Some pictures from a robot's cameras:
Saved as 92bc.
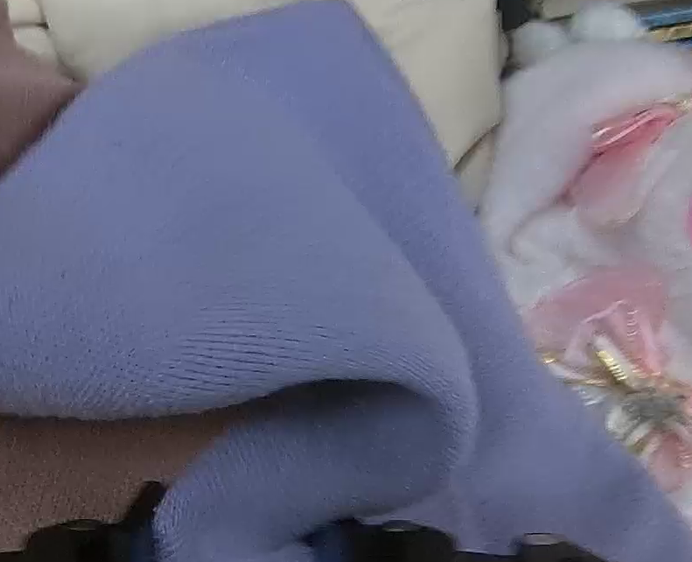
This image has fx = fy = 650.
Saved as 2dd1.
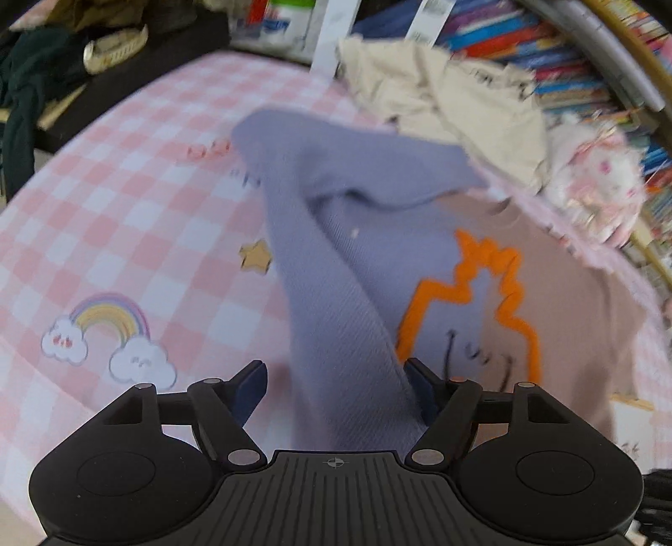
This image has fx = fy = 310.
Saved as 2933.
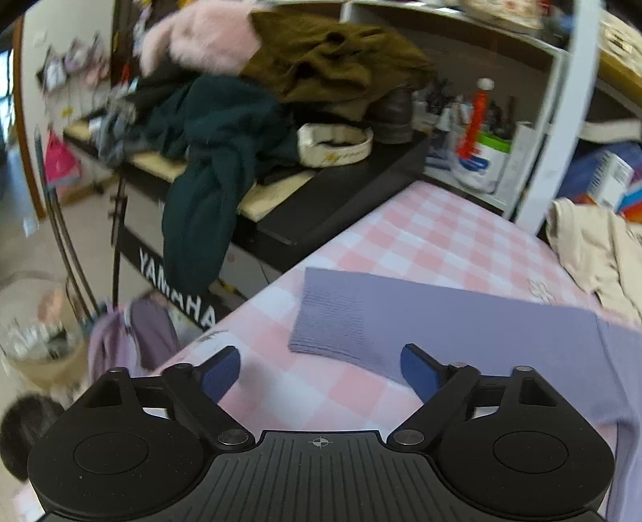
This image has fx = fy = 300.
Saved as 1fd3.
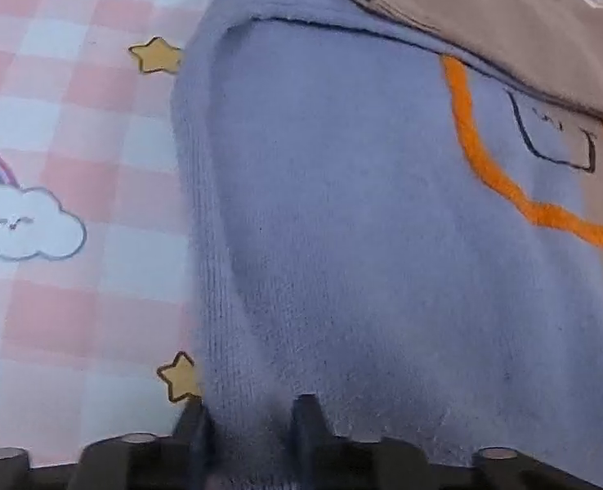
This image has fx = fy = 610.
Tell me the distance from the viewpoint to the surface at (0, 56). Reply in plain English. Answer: It's roughly 8.6 in from the lens.
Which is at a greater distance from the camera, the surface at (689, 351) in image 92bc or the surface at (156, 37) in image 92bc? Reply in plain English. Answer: Probably the surface at (156, 37) in image 92bc.
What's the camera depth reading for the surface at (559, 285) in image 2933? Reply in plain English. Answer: The depth is 11.1 in.
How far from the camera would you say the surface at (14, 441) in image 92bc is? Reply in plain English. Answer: 5.3 in.
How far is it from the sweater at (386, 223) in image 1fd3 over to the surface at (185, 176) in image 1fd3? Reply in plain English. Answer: 3.0 in
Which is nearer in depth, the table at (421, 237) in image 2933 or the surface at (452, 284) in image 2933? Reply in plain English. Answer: The surface at (452, 284) in image 2933 is closest.
